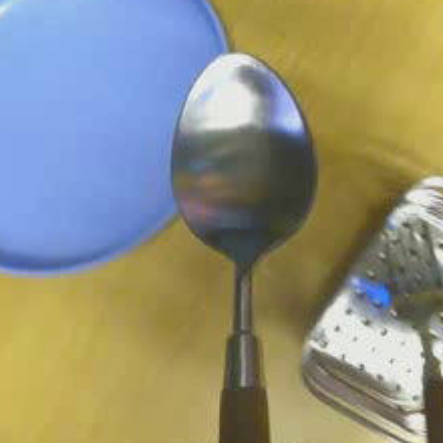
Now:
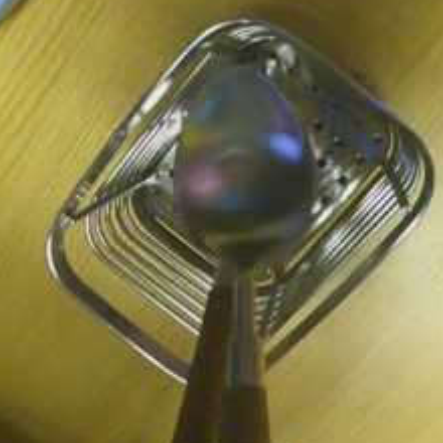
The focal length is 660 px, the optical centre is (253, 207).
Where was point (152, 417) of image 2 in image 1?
out of view
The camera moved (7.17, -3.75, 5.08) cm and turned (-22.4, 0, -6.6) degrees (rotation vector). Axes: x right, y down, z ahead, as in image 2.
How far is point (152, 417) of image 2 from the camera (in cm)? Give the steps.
In image 1: out of view, so can't triangulate
Depth by eye ≈ 28.5 cm
